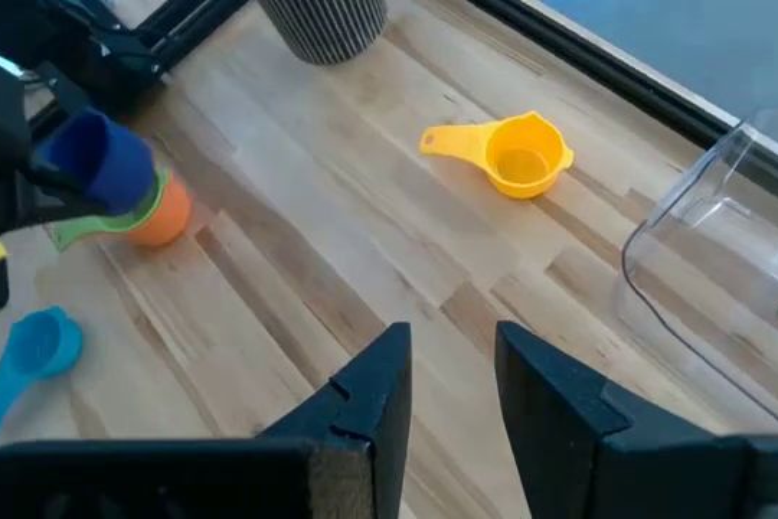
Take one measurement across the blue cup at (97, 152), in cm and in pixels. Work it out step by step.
True size ≈ 8.0 cm
Edges: (66, 125), (145, 195)
Size in the image = √((145 − 66)² + (195 − 125)²) = 106 px
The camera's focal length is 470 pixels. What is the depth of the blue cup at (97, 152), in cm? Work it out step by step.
Distance from the camera = focal length × true size / size in the image = 470 × 8.0 / 106 = 35.5 cm
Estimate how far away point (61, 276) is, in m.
0.524
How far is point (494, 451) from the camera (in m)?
0.380
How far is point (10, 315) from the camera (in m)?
0.522
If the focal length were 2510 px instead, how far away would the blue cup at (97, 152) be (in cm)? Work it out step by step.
Distance from the camera = focal length × true size / size in the image = 2510 × 8.0 / 106 = 189.4 cm
